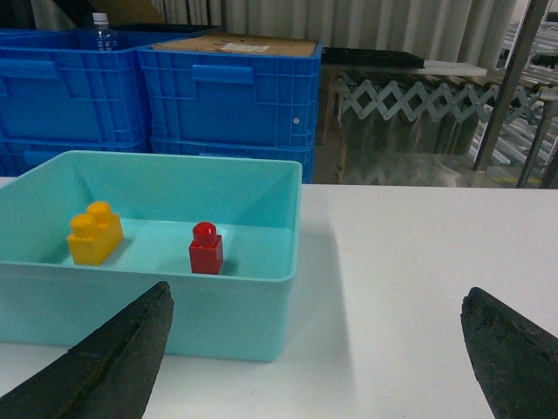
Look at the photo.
1. Would a sideways shift to the camera's right take the gripper away from or toward the red block at 206,246?
Away from.
2. Shifting my gaze from the yellow two-stud block at 96,236 to the red block at 206,246 in this shot, do my eyes move right or left?
Right.
